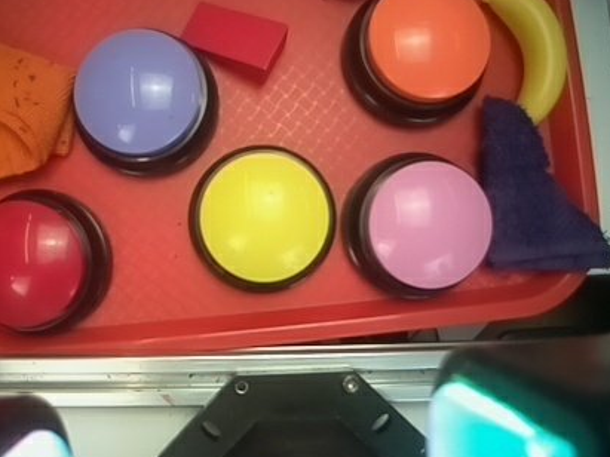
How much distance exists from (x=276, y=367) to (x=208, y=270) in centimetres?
7.1

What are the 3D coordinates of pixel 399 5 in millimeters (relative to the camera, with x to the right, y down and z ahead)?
(53, -125, 279)

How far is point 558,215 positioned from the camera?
30.7 cm

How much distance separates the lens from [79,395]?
0.892 ft

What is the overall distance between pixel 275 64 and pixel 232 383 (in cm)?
19.3

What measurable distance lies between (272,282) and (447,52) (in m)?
0.162

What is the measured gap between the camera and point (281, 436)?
0.241 metres

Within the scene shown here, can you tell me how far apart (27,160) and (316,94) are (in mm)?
179

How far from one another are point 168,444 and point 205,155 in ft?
0.577

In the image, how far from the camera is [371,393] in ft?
0.900

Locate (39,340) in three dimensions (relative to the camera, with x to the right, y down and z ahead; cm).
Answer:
(-16.0, 6.8, 27.9)

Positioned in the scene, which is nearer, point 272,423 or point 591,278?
point 272,423

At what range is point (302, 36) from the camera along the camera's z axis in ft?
1.011

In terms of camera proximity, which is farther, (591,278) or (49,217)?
(591,278)

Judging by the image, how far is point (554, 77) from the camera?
308 mm

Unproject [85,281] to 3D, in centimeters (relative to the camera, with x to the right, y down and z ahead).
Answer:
(-12.5, 3.0, 26.8)

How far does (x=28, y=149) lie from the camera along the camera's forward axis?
0.887 feet

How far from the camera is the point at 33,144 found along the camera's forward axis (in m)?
0.265

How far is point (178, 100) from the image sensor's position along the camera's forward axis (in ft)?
0.878

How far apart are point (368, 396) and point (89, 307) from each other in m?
0.171
